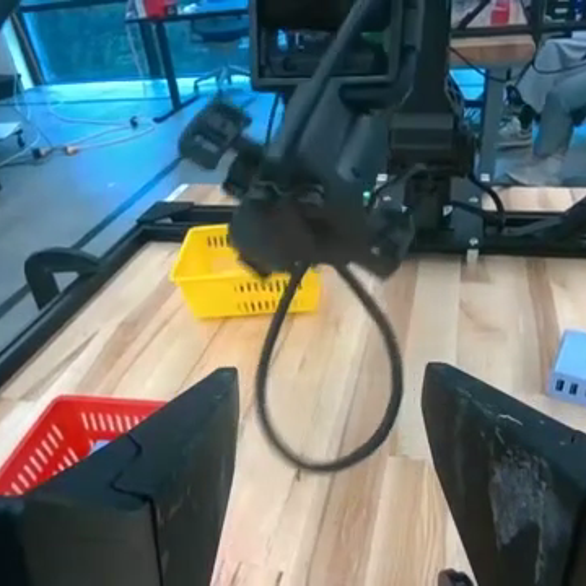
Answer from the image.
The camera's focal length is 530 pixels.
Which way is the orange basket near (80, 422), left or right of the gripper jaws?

left

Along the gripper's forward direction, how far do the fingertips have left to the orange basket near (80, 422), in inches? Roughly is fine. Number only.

9

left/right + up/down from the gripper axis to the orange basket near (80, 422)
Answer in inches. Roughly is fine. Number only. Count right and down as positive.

-6, 6

